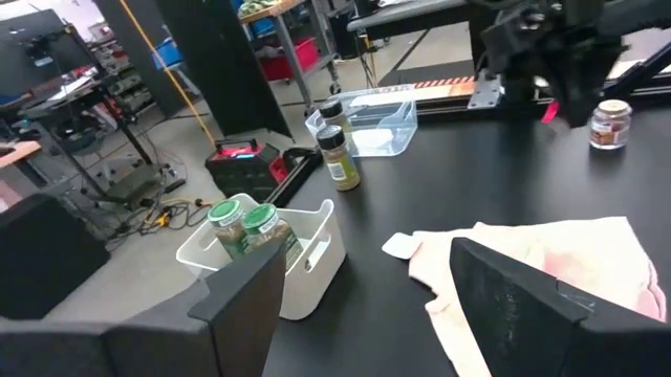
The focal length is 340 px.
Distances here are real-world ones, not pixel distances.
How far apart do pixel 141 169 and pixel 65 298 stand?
1.549m

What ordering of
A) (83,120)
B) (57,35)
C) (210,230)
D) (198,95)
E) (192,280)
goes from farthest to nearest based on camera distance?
(198,95)
(83,120)
(57,35)
(192,280)
(210,230)

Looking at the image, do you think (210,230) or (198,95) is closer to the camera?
(210,230)

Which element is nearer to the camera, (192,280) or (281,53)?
(192,280)

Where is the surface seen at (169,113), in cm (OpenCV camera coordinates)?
(-244.7, -112.9, 488.3)

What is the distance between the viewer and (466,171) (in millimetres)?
523

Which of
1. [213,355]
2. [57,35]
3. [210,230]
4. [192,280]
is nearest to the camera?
[213,355]

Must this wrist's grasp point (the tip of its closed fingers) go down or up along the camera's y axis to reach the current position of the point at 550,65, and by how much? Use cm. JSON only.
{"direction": "up", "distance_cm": 14.9}

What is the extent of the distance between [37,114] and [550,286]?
3465mm

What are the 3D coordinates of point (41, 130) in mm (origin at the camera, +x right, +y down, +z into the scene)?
(-2375, -490, 2683)

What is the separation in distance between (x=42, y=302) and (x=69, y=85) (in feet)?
5.432

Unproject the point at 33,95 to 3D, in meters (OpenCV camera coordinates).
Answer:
(-2.376, -0.746, 2.613)

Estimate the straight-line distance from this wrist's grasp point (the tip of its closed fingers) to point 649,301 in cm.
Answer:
30.0

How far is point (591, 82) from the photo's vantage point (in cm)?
33.0

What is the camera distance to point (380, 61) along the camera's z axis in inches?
144.31

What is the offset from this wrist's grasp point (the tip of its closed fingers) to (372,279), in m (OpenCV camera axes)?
(0.032, 0.088, 0.306)

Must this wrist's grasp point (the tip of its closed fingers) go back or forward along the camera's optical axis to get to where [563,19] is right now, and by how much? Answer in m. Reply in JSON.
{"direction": "forward", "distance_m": 0.204}

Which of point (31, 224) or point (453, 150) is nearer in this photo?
point (453, 150)

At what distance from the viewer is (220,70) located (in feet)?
9.656

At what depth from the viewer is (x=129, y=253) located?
2351 millimetres

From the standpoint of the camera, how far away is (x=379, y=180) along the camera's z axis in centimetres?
57.7

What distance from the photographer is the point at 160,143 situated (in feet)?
13.713

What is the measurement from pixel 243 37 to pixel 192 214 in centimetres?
138.3

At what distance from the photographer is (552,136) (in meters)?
0.522

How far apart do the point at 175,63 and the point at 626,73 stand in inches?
145.82

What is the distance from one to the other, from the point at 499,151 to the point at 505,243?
8.31 inches

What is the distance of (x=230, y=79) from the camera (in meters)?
2.947
